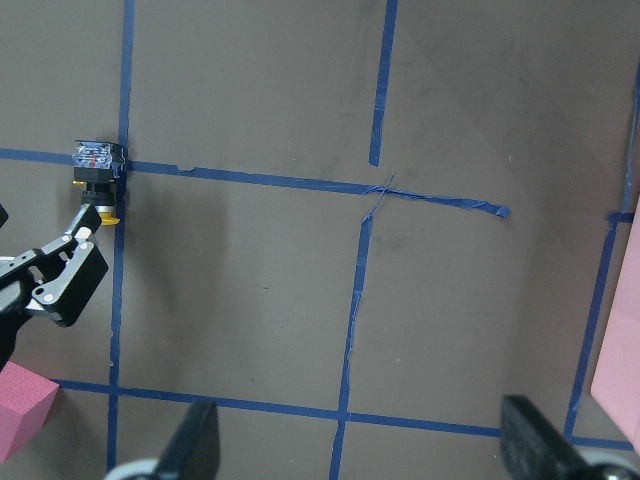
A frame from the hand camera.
- the point at 209,151 distance from lens: 445 mm
- the point at 295,297 depth: 464 mm
- viewer distance to the point at 352,153: 440 mm
- camera-to-point at 153,460 distance: 498 mm
- distance from the point at 427,449 to the point at 153,460: 292 mm
